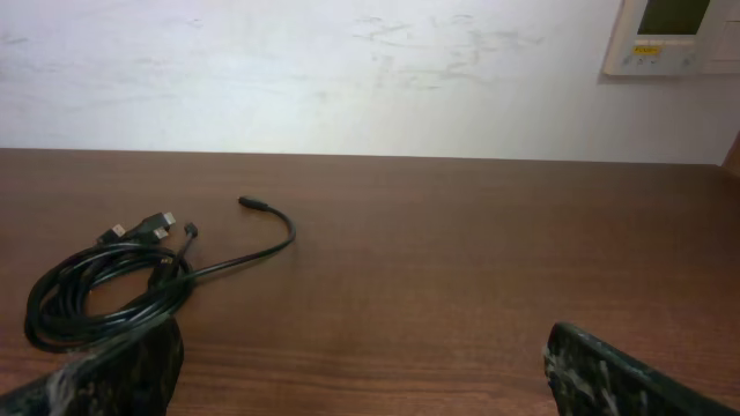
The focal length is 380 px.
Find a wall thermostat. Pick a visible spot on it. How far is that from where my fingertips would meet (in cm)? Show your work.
Where the fingertips would meet: at (365, 344), depth ≈ 9.5 cm
Wall thermostat: at (666, 29), depth ≈ 50.5 cm
Ahead = object depth − fingertip depth = 50.5 − 9.5 = 41.0 cm
Right of the fingertips ≈ 40.8 cm
Down from the fingertips ≈ -27.6 cm
Total distance = √(ahead² + right² + down²) = √(41.0² + 40.8² + (-27.6)²) = 64.1 cm
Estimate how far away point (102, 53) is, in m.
0.562
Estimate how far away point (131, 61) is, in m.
0.568
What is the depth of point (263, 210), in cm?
47.7
